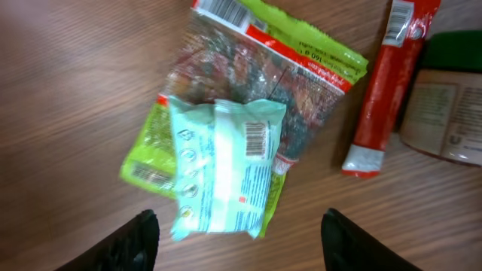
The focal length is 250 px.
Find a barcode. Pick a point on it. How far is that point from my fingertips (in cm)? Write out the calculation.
Where the fingertips would meet: pixel (239, 222), depth ≈ 9.5 cm
Barcode: pixel (397, 17), depth ≈ 18.3 cm
Forward = object depth - fingertip depth = 18.3 - 9.5 = 8.8 cm
Right of the fingertips ≈ 11.9 cm
Down from the fingertips ≈ -12.4 cm
Distance = √(forward² + right² + down²) = √(8.8² + 11.9² + (-12.4)²) = 19.3 cm
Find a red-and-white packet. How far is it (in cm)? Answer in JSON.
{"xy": [412, 12], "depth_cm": 18.4}
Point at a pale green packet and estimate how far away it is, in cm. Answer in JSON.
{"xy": [147, 169], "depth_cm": 21.1}
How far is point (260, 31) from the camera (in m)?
0.17
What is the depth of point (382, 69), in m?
0.19
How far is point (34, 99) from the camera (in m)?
0.20
